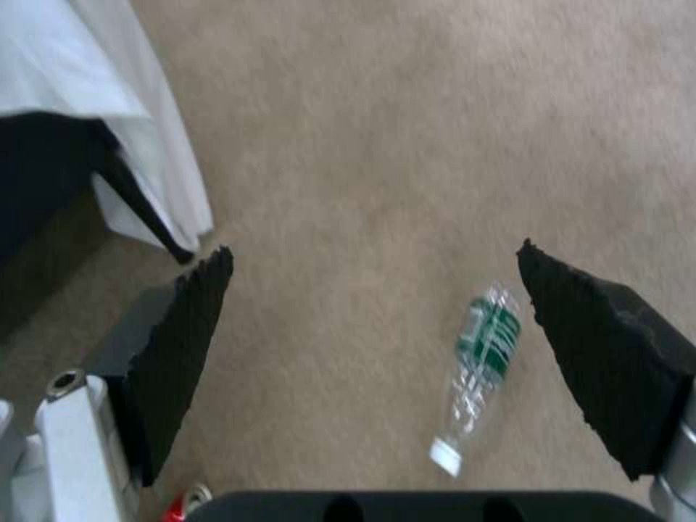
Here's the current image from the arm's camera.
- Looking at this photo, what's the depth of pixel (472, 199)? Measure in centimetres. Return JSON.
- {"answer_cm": 51.5}
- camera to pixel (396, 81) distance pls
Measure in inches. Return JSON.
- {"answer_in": 23.7}
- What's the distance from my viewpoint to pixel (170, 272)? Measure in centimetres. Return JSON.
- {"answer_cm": 52.7}
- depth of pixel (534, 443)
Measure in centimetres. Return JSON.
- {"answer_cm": 40.9}
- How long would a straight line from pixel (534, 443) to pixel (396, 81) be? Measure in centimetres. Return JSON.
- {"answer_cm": 45.5}
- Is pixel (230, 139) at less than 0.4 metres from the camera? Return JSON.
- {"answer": false}
